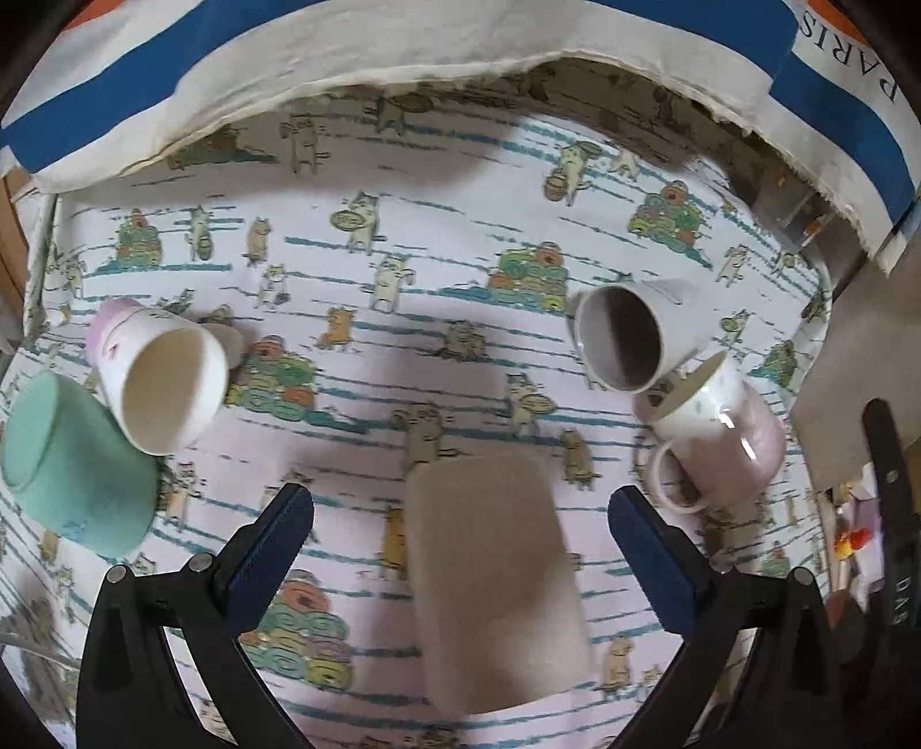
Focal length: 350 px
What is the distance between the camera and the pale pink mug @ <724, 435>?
Roughly 17.7cm
